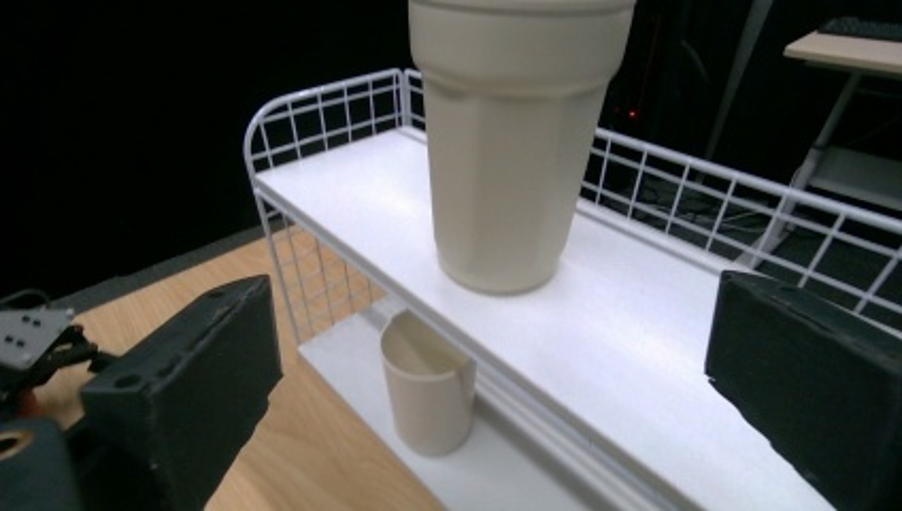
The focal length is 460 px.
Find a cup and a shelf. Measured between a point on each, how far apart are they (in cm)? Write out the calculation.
Cup: pixel (426, 392), depth ≈ 30.9 cm
Shelf: pixel (658, 320), depth ≈ 23.5 cm
Offset across the image ≈ 13.5 cm
Depth offset = 30.9 - 23.5 = 7.4 cm
Total distance = sqrt(offset across the image^2 + depth offset^2) = sqrt(13.5^2 + 7.4^2) = 15.4 cm
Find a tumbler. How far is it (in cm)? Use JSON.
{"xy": [515, 137], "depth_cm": 18.5}
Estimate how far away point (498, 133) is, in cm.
18.5
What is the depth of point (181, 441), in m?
0.060
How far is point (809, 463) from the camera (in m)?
0.067
